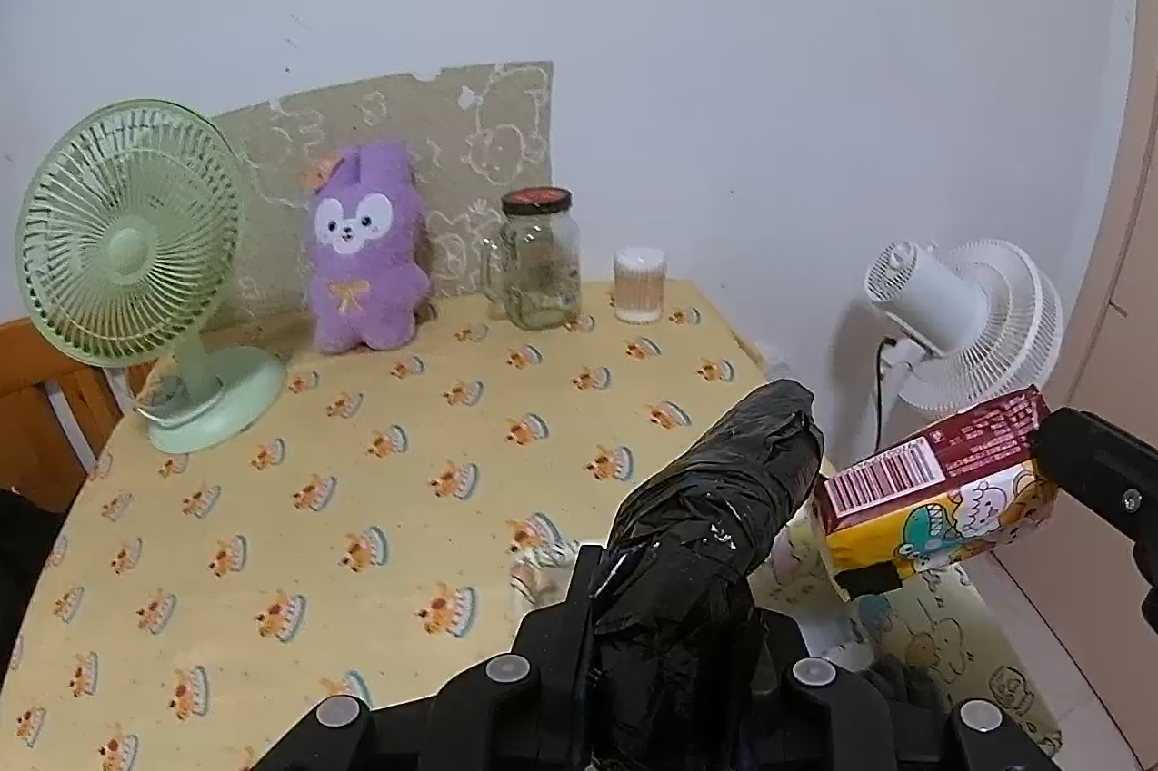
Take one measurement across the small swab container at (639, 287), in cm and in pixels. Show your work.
True size ~ 8.3 cm
Opposite edges: (637, 323), (640, 248)
Size in the image = sqrt((640 - 637)**2 + (323 - 248)**2) = 75 px
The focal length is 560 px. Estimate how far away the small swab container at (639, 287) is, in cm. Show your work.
Distance from the camera = focal length * true size / size in the image = 560 * 8.3 / 75 = 62.0 cm
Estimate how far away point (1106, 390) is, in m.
0.867
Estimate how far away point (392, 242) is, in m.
0.503
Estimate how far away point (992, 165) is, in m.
0.735
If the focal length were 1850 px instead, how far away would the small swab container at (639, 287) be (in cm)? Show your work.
Distance from the camera = focal length * true size / size in the image = 1850 * 8.3 / 75 = 204.7 cm
